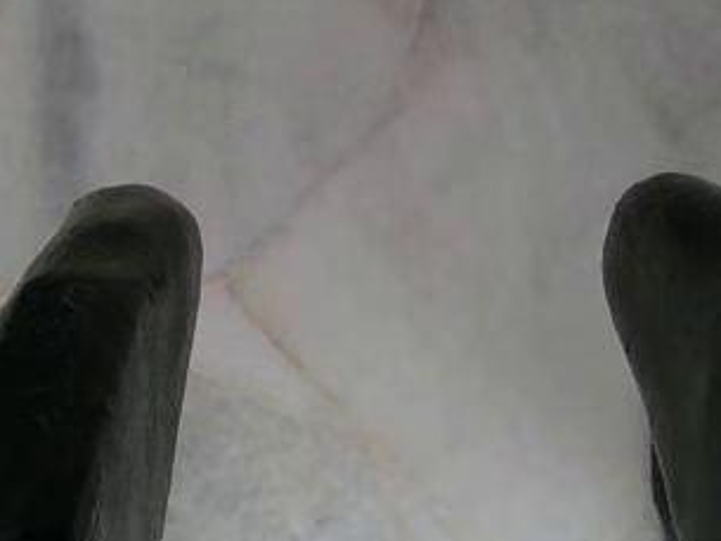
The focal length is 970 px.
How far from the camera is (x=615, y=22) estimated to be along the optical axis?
0.655 metres

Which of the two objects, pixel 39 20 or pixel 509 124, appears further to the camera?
pixel 39 20

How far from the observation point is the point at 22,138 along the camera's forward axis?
2.478 feet

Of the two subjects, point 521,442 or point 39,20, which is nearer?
point 521,442

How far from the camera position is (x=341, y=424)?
68.6 centimetres

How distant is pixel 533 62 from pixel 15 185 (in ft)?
1.348

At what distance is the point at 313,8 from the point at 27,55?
240 mm

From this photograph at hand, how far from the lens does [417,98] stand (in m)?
0.681

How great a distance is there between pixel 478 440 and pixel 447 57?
10.47 inches

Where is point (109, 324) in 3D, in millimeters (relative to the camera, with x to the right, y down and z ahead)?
(-18, 4, 70)

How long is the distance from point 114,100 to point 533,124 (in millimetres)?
319

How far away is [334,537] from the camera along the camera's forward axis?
2.246 feet

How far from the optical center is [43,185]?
2.457ft

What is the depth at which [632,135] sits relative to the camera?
0.651 m

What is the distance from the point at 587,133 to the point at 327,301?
0.707 ft

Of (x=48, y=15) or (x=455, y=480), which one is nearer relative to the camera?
(x=455, y=480)

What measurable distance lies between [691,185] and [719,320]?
0.028 meters

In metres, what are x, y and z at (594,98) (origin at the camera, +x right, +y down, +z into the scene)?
(0.160, -0.118, 0.656)

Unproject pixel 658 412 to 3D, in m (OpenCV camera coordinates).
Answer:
(0.028, 0.013, 0.094)

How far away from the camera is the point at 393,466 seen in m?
0.678

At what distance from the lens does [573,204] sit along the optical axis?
658 millimetres
